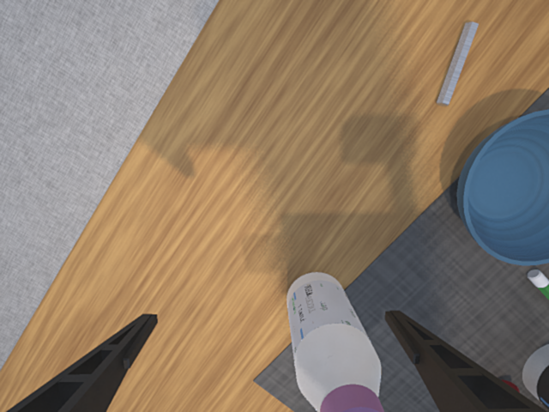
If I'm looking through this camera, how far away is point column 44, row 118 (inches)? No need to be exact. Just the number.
35
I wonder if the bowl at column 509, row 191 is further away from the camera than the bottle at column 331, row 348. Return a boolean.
True
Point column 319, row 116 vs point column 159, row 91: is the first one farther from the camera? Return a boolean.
False
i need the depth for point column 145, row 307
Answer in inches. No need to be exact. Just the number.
10
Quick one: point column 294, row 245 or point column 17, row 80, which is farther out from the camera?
point column 17, row 80
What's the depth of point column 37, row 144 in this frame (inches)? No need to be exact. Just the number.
35
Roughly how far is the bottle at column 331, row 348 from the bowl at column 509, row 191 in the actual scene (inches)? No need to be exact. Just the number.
7
